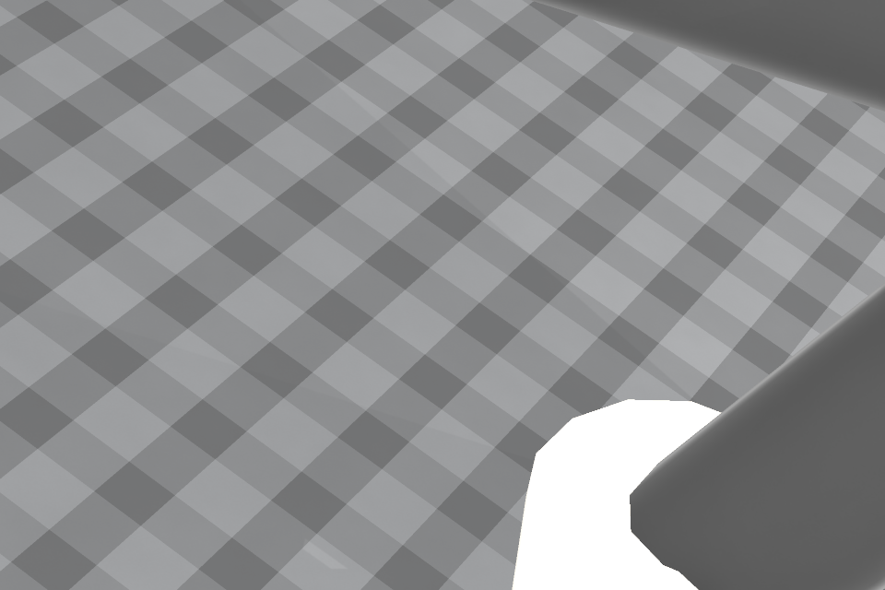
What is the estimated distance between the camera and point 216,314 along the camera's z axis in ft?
3.135

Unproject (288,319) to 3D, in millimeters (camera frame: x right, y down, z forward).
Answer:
(-66, 10, 969)

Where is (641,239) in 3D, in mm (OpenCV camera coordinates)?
(96, -27, 1100)

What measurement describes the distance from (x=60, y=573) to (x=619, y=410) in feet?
0.714

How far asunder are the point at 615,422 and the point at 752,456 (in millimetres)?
85

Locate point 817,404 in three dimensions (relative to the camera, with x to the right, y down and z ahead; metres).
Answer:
(0.111, 0.032, 0.672)

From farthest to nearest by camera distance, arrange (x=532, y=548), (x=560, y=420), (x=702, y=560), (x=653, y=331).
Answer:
(x=653, y=331), (x=560, y=420), (x=532, y=548), (x=702, y=560)

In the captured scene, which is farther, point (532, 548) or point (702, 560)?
point (532, 548)

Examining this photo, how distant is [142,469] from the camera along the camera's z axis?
0.879 m

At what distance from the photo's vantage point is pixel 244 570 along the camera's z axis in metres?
0.860

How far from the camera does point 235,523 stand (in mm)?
876

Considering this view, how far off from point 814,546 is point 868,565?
0.060 feet

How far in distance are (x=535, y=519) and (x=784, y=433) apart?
113 mm

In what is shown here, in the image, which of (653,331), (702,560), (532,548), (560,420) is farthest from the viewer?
(653,331)

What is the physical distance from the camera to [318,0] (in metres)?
1.148

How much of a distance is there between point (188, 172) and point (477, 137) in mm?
164

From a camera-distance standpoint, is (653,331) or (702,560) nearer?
(702,560)

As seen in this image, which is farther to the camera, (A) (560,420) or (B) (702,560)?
(A) (560,420)

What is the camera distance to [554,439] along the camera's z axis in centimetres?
78.4

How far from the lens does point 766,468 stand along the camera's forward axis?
683mm

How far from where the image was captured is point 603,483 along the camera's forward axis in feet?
2.439

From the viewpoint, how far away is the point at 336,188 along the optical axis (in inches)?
41.14
